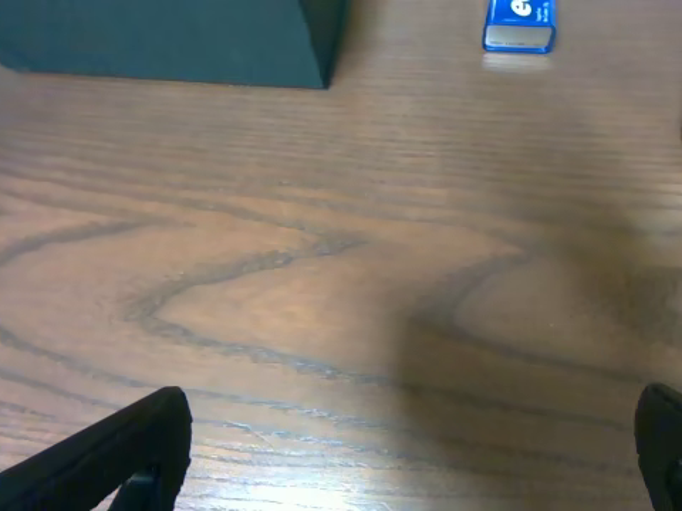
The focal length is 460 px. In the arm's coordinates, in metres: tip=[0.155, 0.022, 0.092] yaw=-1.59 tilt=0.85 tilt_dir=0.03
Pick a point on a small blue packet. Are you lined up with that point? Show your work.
Small blue packet: pixel (520, 27)
Going straight down, the gripper lands at: (419, 441)
Error right in the picture: about 0.055 m
Error up in the picture: about 0.208 m
Picture right, in the arm's axes = (cos(yaw), sin(yaw)) = (cos(-1.59), sin(-1.59)) = (-0.019, -1.000)
Picture up, in the arm's axes = (-sin(yaw), cos(yaw)) = (1.000, -0.019)
Move = error right * picture right + error up * picture up = 0.055 * (-0.019, -1.000) + 0.208 * (1.000, -0.019) = (0.207, -0.059) m
Goal = tip + move = (0.155, 0.022) + (0.207, -0.059) = (0.362, -0.037) m
Distance to move = sqrt(0.207^2 + (-0.059)^2) = 0.215 m
Lined up (within 0.02 m)? 0.215 >= 0.02, so no
